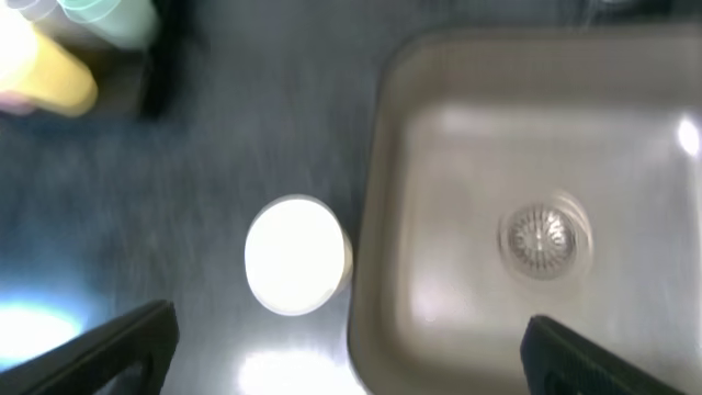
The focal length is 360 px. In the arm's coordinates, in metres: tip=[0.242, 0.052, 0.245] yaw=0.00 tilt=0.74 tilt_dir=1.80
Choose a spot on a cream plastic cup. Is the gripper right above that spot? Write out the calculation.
Cream plastic cup: pixel (298, 254)
Going straight down, the gripper lands at: (403, 296)
Gap right in the image ≈ -0.071 m
Gap up in the image ≈ 0.030 m
Image right, in the arm's axes = (cos(yaw), sin(yaw)) = (cos(0.00), sin(0.00)) = (1.000, 0.000)
Image up, in the arm's axes = (-sin(yaw), cos(yaw)) = (0.000, 1.000)
Move = gap right × image right + gap up × image up = -0.071 × (1.000, 0.000) + 0.030 × (0.000, 1.000) = (-0.071, 0.030) m
New position = tip + move = (0.242, 0.052) + (-0.071, 0.030) = (0.171, 0.082) m
Length of the move = √((-0.071)² + 0.030²) = 0.077 m
Lined up (within 0.02 m)? 0.077 ≥ 0.02, so no
